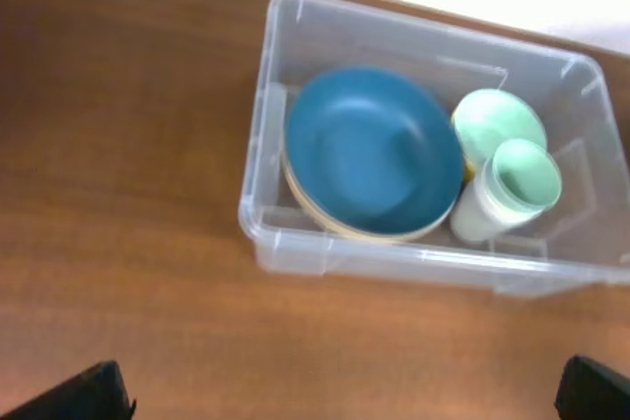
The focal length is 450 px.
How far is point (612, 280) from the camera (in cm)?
41.2
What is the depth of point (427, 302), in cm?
50.5
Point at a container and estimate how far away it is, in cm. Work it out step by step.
Pixel: (577, 248)
Edge pixels: (439, 281), (470, 30)
Size in the image = √((470 - 439)² + (281 - 30)²) = 253 px
Real size ≈ 28.0 cm
Distance from the camera = focal length × real size / size in the image = 450 × 28.0 / 253 = 49.8 cm
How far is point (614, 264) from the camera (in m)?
0.458
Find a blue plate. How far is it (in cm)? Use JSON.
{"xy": [373, 150], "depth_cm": 53.6}
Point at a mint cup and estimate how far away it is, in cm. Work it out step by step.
Pixel: (512, 192)
Edge pixels: (464, 238), (548, 154)
Size in the image = √((548 - 464)² + (238 - 154)²) = 119 px
Real size ≈ 12.7 cm
Distance from the camera = focal length × real size / size in the image = 450 × 12.7 / 119 = 48.0 cm
